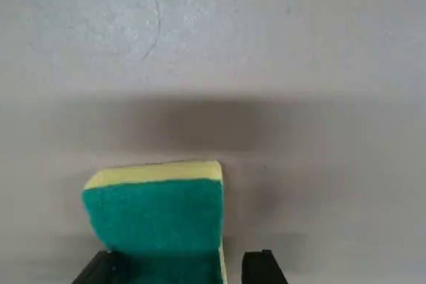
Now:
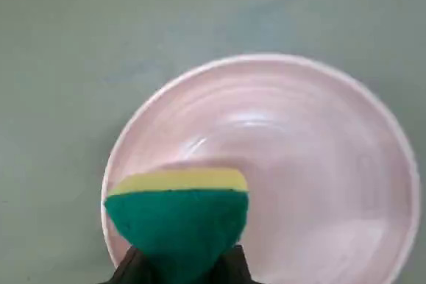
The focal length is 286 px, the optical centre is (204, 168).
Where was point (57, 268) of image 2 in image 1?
out of view
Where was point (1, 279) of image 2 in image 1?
out of view
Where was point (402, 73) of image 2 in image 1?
out of view
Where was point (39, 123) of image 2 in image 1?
out of view
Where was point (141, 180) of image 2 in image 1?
moved
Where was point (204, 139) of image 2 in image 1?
out of view
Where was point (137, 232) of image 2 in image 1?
moved
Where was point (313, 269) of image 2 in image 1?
out of view
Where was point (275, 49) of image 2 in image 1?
out of view
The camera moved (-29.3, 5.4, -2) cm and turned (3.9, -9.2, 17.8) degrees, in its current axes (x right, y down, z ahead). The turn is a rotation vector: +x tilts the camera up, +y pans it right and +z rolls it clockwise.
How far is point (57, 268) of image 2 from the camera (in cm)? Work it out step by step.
In image 1: out of view, so can't triangulate
Estimated depth: about 22.6 cm
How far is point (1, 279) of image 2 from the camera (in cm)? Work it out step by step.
In image 1: out of view, so can't triangulate
Estimated depth: about 23.1 cm
